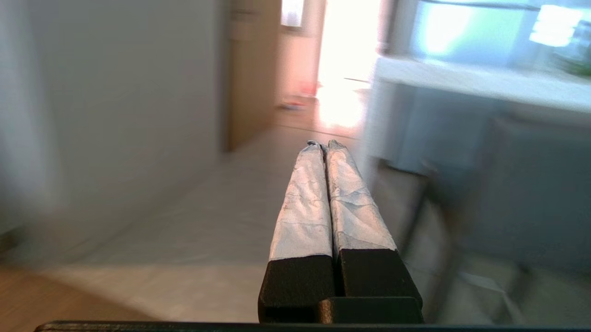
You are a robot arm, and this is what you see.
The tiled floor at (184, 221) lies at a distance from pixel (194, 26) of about 103 cm.
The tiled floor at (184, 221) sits 152 cm from the camera.
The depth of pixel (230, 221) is 155 cm.
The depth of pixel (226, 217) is 158 cm.
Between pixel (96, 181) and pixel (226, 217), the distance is 61 cm.
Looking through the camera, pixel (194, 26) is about 161 cm away.
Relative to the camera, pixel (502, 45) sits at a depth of 189 cm.
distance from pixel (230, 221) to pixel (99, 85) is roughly 83 cm
